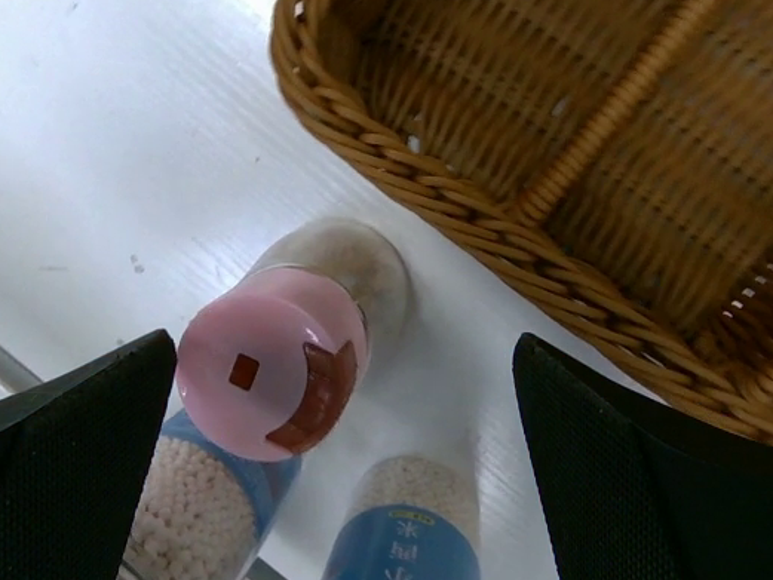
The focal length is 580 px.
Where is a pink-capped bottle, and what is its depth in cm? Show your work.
Position in the image: (273, 356)
Endpoints: (240, 283), (350, 393)
Size in the image = sqrt((350 - 240)^2 + (393 - 283)^2) = 156 px
Actual size: about 4.2 cm
Depth = focal length * actual size / size in the image = 580 * 4.2 / 156 = 15.6 cm
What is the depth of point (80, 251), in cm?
27.4
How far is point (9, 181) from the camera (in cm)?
27.4
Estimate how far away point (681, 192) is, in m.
0.215
